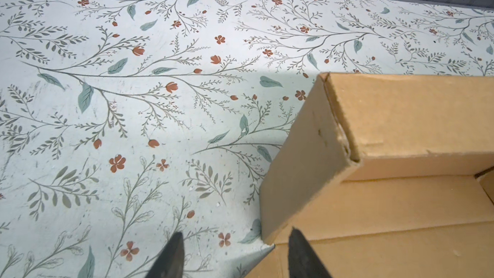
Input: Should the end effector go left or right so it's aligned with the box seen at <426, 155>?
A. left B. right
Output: B
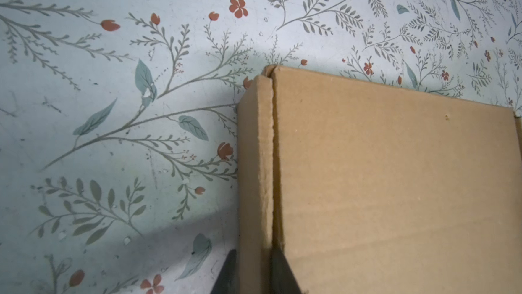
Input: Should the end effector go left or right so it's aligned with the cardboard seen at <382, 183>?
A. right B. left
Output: A
